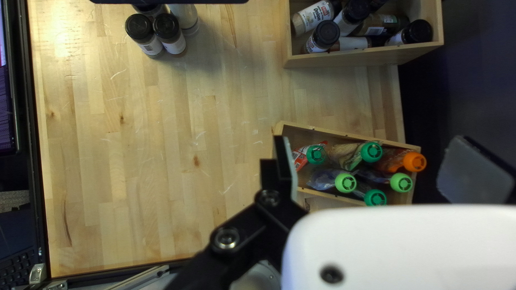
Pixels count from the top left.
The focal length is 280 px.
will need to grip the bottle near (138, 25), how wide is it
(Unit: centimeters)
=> 3.6 cm
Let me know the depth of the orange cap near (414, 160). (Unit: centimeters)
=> 45.0 cm
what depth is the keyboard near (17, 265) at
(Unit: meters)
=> 0.556 m
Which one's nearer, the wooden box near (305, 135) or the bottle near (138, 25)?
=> the bottle
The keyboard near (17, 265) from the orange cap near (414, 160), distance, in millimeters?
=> 762 mm
